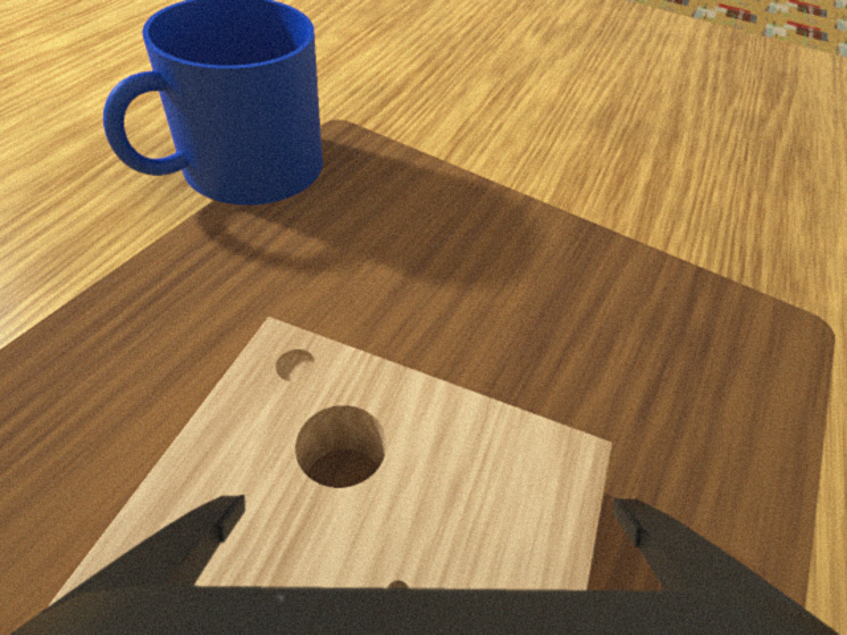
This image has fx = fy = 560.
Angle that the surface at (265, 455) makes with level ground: 0°
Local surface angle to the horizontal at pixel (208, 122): 90°
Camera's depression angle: 50°
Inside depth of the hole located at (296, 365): 4 mm
